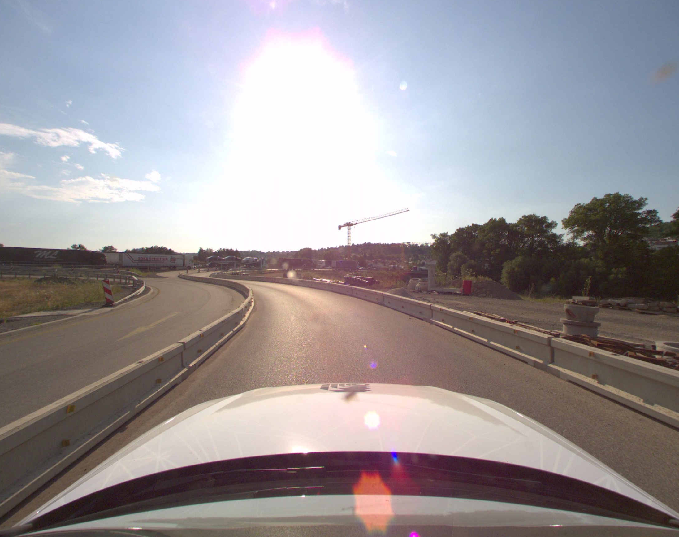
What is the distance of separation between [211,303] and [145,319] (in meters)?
4.56

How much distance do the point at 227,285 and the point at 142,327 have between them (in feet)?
63.3

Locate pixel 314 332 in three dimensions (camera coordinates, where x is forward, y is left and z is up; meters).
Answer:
(7.32, 0.60, -1.54)

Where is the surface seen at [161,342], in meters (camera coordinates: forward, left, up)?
(6.73, 3.97, -1.62)

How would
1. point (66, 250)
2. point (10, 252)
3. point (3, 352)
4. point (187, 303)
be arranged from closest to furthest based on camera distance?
point (3, 352)
point (187, 303)
point (10, 252)
point (66, 250)

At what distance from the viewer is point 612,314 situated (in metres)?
10.1

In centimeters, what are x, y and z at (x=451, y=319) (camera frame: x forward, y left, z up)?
(726, -272, -122)

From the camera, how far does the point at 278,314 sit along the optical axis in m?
10.6

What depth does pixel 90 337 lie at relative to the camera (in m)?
7.36

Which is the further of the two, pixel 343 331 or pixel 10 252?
pixel 10 252

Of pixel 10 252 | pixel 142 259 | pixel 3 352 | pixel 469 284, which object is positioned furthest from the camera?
pixel 142 259

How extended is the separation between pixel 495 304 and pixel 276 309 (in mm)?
9691

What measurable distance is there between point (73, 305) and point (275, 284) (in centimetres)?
1551

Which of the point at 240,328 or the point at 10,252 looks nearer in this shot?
the point at 240,328

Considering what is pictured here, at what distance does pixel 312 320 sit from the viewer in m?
9.07

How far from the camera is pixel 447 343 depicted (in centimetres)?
600

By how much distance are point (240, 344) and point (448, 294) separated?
1659 centimetres

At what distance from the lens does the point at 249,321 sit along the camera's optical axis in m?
9.20

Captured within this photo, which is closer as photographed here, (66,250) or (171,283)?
(171,283)

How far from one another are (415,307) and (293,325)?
381cm

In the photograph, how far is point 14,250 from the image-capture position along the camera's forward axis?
5695cm

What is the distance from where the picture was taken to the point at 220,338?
249 inches

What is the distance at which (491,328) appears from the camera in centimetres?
574
